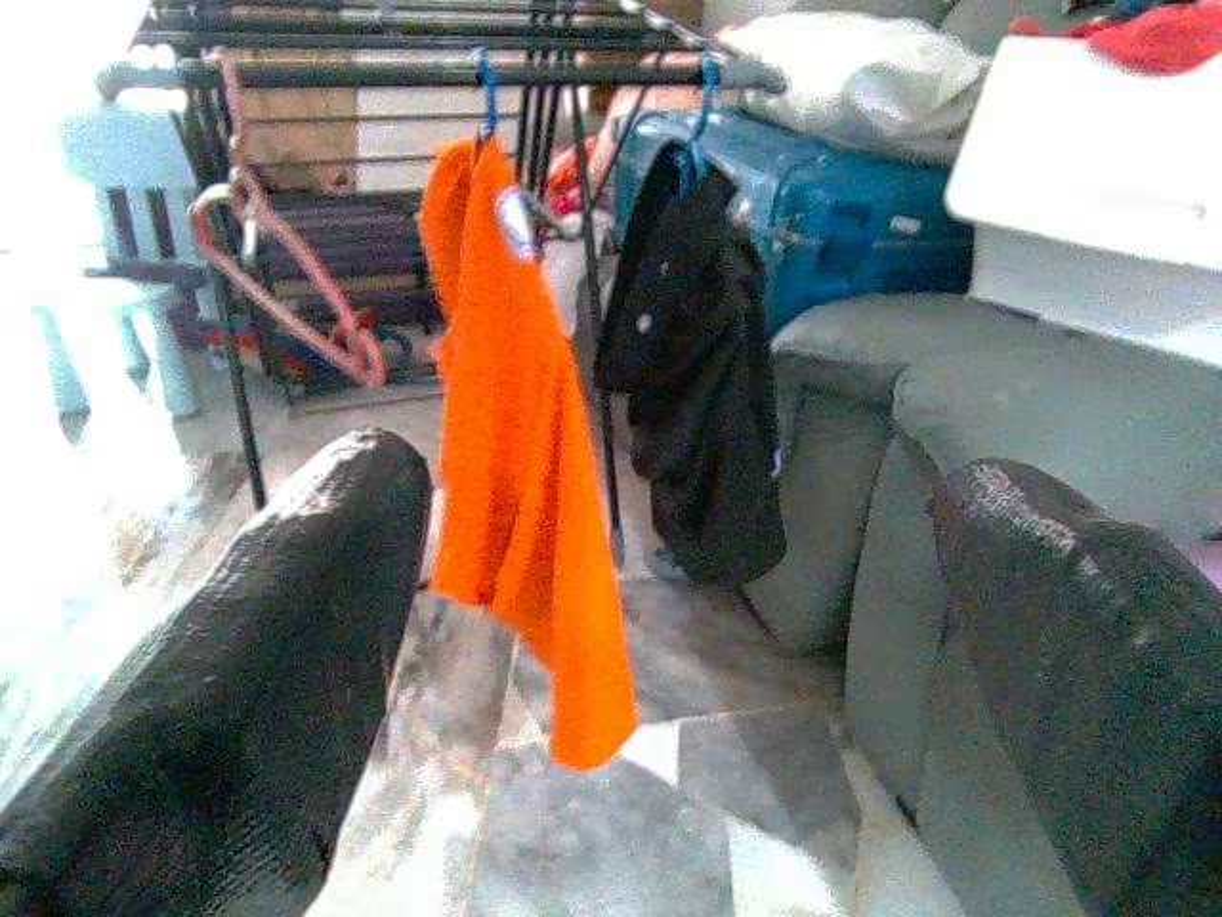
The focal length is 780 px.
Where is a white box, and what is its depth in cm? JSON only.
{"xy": [1087, 174], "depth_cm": 81.7}
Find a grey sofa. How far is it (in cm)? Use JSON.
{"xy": [900, 478], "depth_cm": 81.3}
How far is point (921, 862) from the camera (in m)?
0.878
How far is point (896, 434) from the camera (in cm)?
81.0
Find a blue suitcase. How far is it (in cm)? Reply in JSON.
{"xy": [839, 211], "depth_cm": 93.5}
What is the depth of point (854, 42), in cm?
102.3
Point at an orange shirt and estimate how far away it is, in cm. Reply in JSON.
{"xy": [514, 438], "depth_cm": 64.3}
